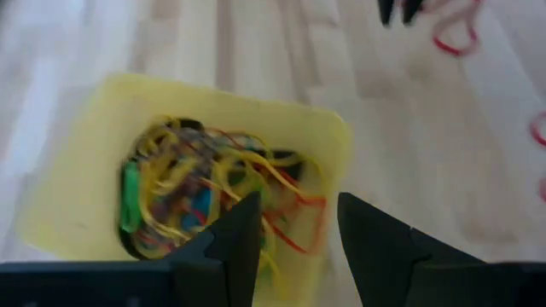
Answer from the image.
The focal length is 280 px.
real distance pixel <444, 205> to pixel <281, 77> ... 17.1cm
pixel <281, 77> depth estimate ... 25.9cm
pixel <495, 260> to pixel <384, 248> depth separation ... 10.7cm
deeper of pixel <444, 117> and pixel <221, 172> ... pixel <444, 117>
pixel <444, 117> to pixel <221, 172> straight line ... 18.0cm
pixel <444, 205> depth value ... 19.4cm
